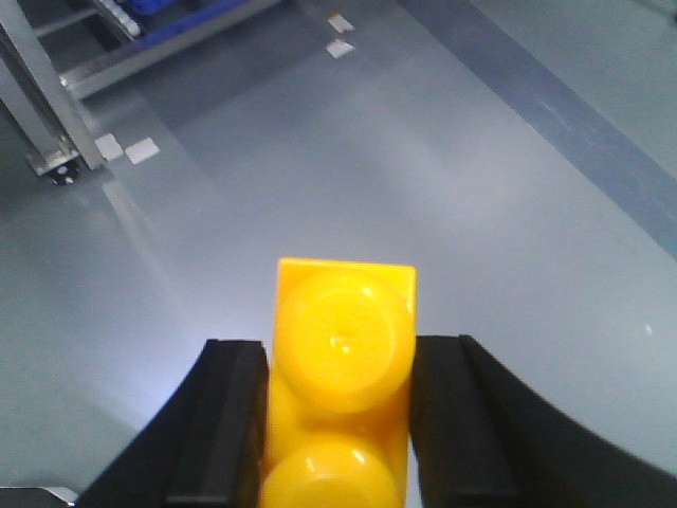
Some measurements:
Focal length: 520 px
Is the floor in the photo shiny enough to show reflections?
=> Yes, it is.
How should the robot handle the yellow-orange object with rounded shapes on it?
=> Hold it by its sides with a gentle, steady grip so that it doesn't slip or get crushed.
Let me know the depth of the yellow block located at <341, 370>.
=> The yellow block located at <341, 370> sits about 4.0 inches away.
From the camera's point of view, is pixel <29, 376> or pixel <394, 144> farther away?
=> That would be pixel <394, 144>.
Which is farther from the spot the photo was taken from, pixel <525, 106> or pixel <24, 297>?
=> It would be pixel <525, 106>.
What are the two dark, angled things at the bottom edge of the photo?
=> The gripper's fingers
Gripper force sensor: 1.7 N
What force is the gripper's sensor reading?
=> 1.7 N
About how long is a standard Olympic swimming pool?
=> 50 metres
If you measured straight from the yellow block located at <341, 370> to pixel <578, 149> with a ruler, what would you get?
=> Roughly 58.0 inches.
